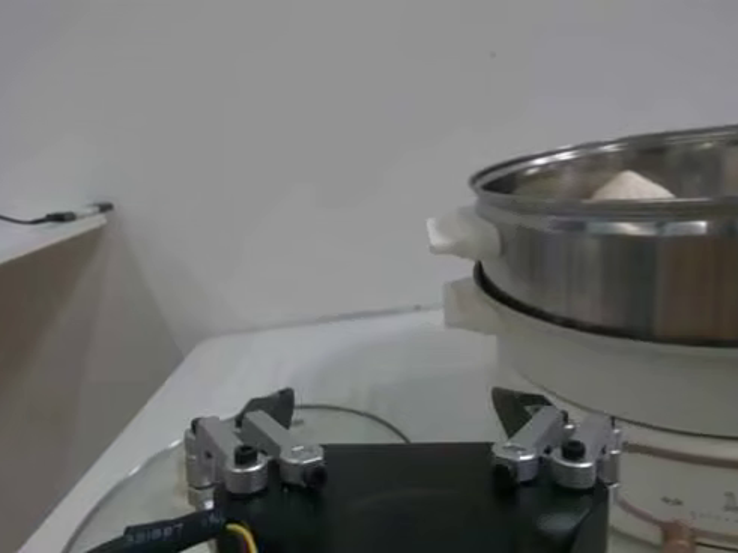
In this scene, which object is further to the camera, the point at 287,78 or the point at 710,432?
the point at 287,78

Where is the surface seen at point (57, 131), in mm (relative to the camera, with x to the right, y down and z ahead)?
(-423, -197, 666)

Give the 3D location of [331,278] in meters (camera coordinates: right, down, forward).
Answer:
(-0.054, 0.003, 0.714)

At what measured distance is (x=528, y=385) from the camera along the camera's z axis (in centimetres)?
32.0

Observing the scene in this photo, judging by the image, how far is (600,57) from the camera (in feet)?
1.974

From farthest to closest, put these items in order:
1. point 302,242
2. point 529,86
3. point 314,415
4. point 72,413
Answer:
point 72,413 → point 302,242 → point 529,86 → point 314,415

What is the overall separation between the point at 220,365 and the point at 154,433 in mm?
141

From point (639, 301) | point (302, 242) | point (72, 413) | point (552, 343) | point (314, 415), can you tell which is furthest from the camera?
point (72, 413)

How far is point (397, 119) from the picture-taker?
639 mm

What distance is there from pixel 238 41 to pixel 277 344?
0.396 meters

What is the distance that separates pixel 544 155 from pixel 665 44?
0.308 metres

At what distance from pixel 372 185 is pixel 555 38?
286mm

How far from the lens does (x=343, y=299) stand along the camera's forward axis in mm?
724

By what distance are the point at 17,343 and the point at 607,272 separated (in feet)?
2.833

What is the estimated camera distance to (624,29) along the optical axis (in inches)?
23.23

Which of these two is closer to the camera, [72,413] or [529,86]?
[529,86]

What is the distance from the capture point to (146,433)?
1.714ft

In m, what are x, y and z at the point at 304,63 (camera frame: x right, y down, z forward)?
(-0.082, -0.268, 0.623)

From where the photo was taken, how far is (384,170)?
660mm

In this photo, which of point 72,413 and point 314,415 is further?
point 72,413

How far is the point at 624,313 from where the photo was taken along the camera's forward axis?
24.9 centimetres

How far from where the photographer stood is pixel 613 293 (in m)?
0.249

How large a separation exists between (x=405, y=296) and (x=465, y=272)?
0.303 feet
